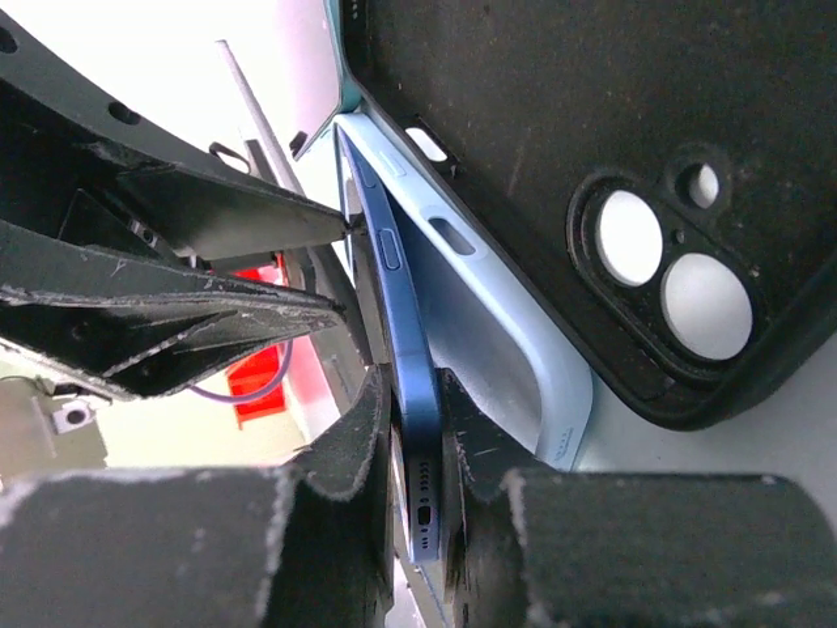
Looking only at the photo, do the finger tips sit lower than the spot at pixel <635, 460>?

no

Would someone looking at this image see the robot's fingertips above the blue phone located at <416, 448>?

yes

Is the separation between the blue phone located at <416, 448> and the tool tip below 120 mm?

yes

